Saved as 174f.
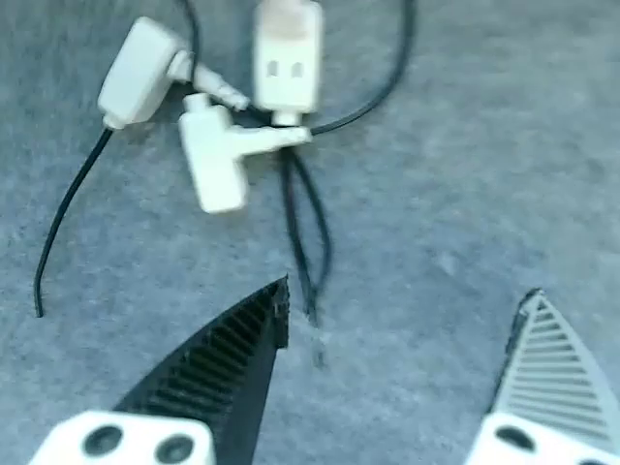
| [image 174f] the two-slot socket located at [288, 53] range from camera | 21.1 centimetres. |
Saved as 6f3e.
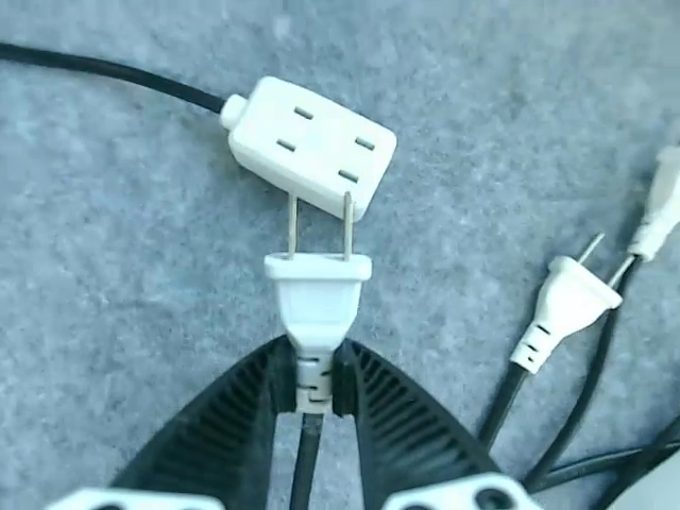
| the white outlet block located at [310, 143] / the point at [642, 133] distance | 12.6 centimetres. |
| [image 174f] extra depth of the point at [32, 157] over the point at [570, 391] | 18.0 centimetres. |
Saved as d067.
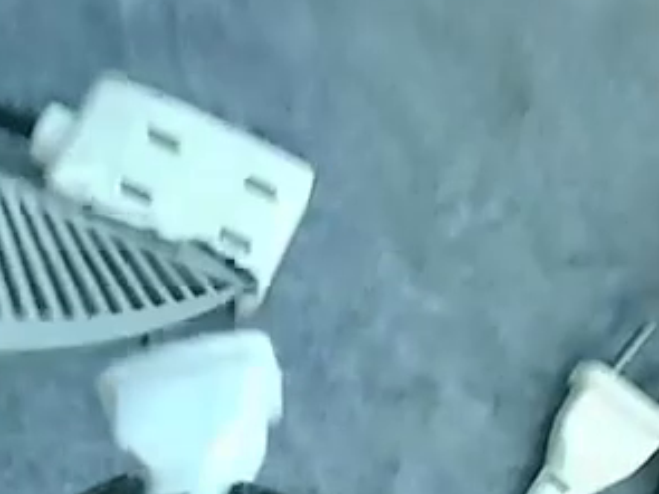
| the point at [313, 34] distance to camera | 23.1 centimetres. |
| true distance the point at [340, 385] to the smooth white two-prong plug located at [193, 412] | 7.8 centimetres. |
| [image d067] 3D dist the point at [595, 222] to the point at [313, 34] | 7.5 centimetres. |
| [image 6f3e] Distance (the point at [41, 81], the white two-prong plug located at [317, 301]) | 13.3 centimetres. |
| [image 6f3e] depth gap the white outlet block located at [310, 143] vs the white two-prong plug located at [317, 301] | 3.6 centimetres. |
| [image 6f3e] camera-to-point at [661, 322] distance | 16.8 centimetres. |
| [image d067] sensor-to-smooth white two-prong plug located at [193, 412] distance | 13.5 centimetres. |
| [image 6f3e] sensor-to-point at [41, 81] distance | 16.5 centimetres. |
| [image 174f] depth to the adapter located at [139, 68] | 21.4 centimetres. |
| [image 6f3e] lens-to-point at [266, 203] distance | 16.4 centimetres. |
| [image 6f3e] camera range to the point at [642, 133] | 18.0 centimetres. |
